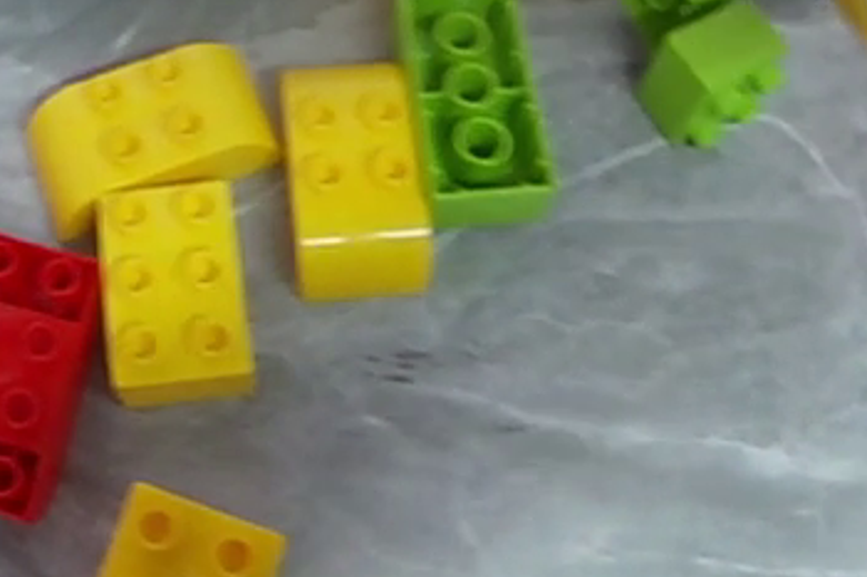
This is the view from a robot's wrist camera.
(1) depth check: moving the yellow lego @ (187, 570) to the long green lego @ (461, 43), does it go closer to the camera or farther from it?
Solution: Farther.
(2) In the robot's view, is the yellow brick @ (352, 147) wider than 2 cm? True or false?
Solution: True.
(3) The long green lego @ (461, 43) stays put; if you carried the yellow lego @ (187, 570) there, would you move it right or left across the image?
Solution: Right.
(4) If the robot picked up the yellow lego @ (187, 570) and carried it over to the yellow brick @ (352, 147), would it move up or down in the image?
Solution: Up.
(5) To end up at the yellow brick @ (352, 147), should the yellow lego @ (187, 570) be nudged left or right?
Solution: Right.
